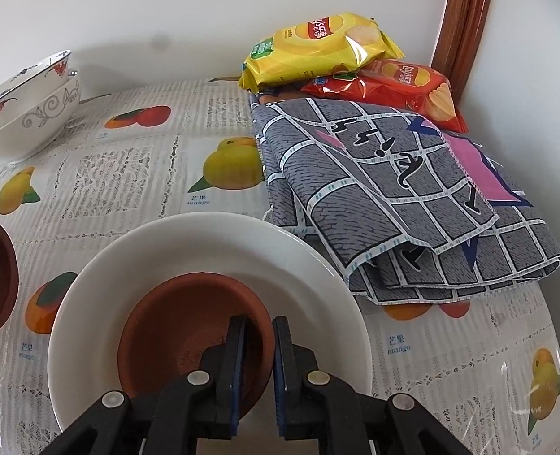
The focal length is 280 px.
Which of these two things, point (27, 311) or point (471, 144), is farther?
point (471, 144)

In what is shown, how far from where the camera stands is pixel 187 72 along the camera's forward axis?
36.5cm

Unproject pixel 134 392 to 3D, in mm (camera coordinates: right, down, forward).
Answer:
(-57, 64, 84)

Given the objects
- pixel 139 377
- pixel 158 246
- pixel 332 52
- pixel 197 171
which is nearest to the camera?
pixel 139 377

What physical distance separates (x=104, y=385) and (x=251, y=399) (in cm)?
6.3

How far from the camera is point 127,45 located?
0.304 metres

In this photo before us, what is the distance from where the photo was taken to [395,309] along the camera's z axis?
0.159 m

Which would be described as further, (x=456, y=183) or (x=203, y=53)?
(x=203, y=53)

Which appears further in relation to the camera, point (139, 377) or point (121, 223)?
point (121, 223)

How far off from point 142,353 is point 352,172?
143 mm

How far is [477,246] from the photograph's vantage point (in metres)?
0.175

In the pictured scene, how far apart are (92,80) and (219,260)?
428 millimetres

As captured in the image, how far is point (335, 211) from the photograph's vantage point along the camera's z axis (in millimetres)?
127

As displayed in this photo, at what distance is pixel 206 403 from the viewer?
6.4 centimetres

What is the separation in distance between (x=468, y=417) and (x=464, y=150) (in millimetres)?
229

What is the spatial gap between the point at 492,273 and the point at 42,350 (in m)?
0.319

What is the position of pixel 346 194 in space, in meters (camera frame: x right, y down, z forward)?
(0.032, -0.016, 0.133)

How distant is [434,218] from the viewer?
177 mm

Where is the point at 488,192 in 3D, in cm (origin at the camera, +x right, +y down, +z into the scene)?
(18.8, -3.7, 19.7)

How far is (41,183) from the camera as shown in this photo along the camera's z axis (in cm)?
19.9

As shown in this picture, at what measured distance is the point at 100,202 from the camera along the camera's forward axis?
19.4 centimetres

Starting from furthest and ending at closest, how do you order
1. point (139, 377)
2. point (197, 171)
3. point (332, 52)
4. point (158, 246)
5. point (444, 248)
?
1. point (332, 52)
2. point (197, 171)
3. point (444, 248)
4. point (158, 246)
5. point (139, 377)

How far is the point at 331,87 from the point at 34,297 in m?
0.358
